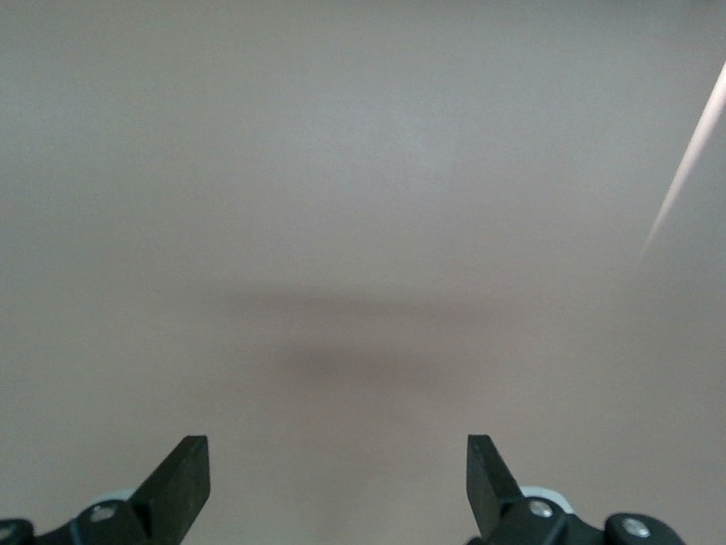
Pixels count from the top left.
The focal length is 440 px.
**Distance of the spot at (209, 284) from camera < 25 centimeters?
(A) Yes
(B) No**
B

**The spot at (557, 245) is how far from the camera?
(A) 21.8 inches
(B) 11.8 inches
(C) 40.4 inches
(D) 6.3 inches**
A

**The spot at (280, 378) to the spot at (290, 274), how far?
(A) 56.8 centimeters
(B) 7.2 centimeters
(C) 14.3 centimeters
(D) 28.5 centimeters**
C

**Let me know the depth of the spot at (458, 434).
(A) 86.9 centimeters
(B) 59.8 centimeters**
B

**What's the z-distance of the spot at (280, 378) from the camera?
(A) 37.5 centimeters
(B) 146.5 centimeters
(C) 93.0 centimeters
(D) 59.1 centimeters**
D

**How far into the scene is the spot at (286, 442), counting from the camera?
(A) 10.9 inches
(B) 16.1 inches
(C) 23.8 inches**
C

